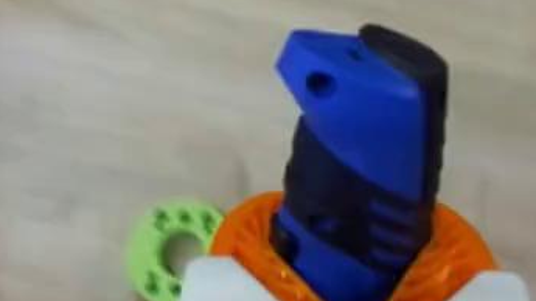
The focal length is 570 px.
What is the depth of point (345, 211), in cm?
16.6
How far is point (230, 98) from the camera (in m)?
0.521
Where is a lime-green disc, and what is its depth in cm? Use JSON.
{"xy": [182, 217], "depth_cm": 47.7}
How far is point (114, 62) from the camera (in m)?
0.530
